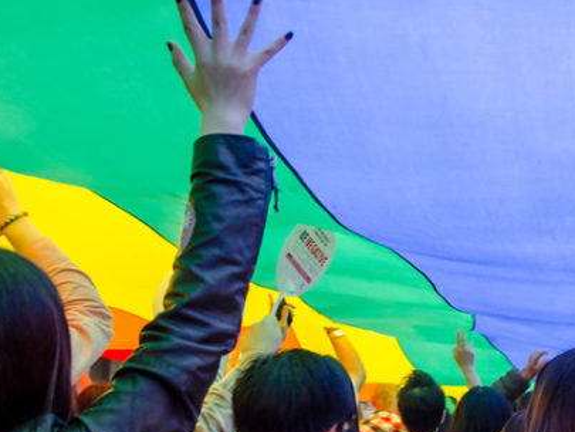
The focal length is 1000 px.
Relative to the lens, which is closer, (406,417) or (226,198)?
(226,198)

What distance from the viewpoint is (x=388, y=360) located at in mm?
10939

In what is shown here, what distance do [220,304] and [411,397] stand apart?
351cm

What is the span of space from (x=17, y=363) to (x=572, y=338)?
4.97 m

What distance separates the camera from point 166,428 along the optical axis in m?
1.39

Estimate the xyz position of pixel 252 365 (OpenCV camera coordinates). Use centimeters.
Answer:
(-10, 42, 280)

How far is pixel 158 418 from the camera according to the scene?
1387 mm

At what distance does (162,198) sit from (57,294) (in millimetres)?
2790

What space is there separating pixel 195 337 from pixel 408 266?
3.35m

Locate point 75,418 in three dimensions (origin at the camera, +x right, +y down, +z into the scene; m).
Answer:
(-0.29, 0.28, 1.38)

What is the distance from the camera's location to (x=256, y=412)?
2695 mm

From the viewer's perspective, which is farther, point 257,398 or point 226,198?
point 257,398

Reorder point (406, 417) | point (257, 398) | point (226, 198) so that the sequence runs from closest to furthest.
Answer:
point (226, 198), point (257, 398), point (406, 417)

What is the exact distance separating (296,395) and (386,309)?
11.1 feet

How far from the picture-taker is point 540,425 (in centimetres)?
251

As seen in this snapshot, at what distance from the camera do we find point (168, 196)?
422 centimetres

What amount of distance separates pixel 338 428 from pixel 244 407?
0.27 meters

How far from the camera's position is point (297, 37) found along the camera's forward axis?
2720 millimetres

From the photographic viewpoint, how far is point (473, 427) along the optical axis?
4183 millimetres

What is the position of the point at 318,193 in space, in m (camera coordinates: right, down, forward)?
(0.12, -0.08, 3.83)

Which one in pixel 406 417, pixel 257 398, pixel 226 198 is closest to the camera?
pixel 226 198

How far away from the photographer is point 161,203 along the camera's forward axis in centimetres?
440
